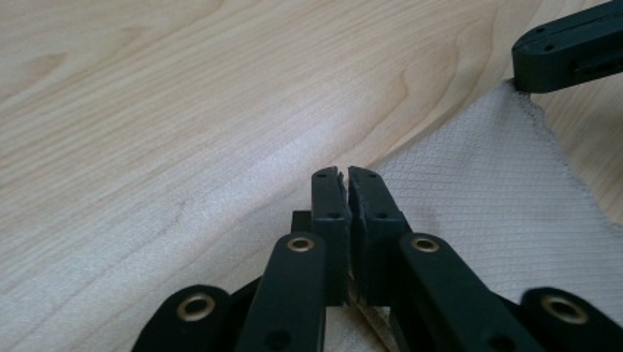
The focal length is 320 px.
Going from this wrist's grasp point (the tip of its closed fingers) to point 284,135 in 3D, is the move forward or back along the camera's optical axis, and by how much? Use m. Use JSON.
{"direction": "forward", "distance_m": 0.029}

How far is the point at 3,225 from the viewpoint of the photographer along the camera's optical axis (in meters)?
0.106

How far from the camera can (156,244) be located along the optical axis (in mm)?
112

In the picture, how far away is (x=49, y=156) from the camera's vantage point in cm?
11.9

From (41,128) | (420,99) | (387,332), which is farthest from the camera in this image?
(420,99)

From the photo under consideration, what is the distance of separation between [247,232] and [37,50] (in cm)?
12.4

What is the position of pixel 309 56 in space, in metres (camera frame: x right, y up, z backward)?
(-0.001, 0.063, -0.167)

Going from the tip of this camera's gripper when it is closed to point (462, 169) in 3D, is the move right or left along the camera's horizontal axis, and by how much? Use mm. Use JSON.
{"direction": "right", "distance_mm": 55}

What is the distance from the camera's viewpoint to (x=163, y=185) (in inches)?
4.80

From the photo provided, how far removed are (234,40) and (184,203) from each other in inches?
3.58

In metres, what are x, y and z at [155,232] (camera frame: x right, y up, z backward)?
(-0.056, -0.020, -0.114)

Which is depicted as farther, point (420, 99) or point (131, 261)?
point (420, 99)

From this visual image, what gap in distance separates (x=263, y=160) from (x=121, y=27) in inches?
3.93

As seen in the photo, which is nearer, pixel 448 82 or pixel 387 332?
pixel 387 332

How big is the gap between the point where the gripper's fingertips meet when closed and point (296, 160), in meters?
0.032

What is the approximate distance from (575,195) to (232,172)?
16.0 cm

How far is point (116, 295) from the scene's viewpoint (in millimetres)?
103

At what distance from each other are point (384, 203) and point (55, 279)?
0.348 feet

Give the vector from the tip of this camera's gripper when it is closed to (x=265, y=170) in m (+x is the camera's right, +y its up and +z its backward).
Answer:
(-0.029, 0.010, -0.019)

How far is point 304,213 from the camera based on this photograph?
0.303 ft

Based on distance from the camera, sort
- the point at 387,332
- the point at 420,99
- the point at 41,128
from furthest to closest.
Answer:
1. the point at 420,99
2. the point at 41,128
3. the point at 387,332

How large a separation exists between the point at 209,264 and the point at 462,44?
19.0 cm

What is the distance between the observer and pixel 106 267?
10.6cm

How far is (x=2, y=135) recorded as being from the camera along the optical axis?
11.9cm

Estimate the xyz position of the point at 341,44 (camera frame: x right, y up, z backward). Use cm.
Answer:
(1.6, 7.3, -17.6)

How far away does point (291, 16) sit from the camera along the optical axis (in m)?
0.179

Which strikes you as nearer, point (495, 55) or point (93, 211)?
point (93, 211)
